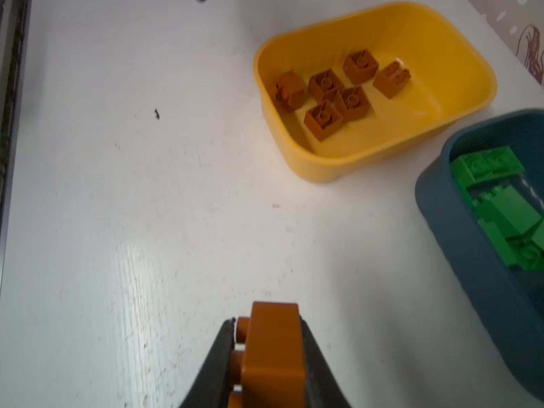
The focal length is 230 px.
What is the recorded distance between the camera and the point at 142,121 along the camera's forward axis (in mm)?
286

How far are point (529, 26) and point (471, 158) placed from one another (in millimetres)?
264

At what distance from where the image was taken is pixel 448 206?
21.4cm

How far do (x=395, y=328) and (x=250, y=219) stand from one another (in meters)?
0.17

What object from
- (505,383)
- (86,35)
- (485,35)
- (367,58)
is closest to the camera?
(505,383)

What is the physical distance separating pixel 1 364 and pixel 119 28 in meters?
0.41

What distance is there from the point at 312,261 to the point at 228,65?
0.905ft

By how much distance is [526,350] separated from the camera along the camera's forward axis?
0.619ft

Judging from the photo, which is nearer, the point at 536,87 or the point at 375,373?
the point at 375,373

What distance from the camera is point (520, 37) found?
359 mm

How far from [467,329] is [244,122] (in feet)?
1.03

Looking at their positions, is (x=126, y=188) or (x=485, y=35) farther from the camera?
(x=485, y=35)

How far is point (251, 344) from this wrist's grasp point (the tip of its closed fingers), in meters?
0.02

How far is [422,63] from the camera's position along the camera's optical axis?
0.31 meters

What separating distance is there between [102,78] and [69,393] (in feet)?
1.11

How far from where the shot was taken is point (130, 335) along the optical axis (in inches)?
8.29

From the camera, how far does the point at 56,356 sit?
203 mm

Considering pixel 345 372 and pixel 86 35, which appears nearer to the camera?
pixel 345 372

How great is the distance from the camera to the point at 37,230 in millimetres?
237

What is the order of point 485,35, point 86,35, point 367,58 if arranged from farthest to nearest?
point 485,35
point 86,35
point 367,58

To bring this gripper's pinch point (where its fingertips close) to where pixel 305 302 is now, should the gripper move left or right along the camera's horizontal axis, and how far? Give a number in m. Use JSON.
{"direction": "right", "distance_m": 0.037}

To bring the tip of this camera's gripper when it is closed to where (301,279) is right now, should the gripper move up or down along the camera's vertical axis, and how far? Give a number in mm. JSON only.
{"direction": "down", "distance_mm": 23}

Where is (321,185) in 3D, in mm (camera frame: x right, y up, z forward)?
(58, 21, 270)

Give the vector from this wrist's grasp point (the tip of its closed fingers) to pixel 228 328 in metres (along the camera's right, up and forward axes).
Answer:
(-0.012, 0.005, -0.009)

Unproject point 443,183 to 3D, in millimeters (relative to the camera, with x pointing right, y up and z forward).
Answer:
(155, 18, 212)

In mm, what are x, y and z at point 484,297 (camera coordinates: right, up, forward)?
(189, -77, 211)

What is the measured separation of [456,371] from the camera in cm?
21.7
